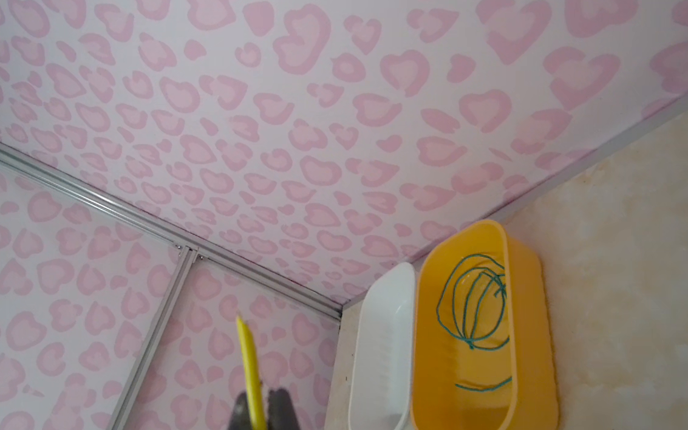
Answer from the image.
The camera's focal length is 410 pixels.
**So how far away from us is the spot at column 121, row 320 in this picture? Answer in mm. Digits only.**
821

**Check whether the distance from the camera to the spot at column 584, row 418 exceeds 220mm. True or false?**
True

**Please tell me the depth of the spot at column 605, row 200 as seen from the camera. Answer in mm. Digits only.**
516

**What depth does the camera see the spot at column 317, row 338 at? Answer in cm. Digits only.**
103.6

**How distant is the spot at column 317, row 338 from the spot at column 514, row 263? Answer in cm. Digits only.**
63.0

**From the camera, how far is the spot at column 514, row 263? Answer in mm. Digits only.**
511

